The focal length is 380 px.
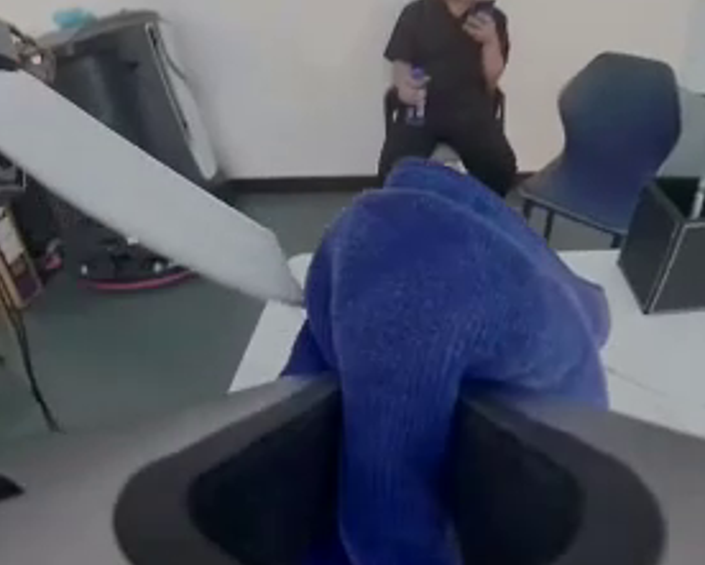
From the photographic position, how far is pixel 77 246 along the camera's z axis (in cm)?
152.1

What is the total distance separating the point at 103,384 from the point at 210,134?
123.0 centimetres

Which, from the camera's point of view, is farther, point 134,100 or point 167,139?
point 167,139

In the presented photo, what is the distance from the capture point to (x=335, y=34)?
142.3cm

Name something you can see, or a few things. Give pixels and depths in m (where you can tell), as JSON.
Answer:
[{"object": "plate", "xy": [116, 187]}, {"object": "cloth", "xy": [425, 348], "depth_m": 0.095}]

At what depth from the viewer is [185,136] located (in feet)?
5.074

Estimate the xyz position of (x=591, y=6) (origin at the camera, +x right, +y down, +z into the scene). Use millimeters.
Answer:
(1053, -1171, 1201)

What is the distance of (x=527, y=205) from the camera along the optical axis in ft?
3.835

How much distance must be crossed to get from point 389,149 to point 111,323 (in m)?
1.305

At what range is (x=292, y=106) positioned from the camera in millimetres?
1668

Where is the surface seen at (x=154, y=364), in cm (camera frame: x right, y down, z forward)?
(-69.9, 30.9, 133.9)

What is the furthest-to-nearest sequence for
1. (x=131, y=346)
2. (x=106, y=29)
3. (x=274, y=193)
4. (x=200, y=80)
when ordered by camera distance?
(x=274, y=193)
(x=200, y=80)
(x=131, y=346)
(x=106, y=29)

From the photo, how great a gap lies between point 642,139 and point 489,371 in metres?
1.387

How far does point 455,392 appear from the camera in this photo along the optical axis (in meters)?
0.094

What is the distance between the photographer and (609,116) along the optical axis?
3.472ft

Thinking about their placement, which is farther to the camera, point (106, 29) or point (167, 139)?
point (167, 139)

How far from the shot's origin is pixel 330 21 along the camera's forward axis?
1386 millimetres

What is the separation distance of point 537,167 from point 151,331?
6.348 feet
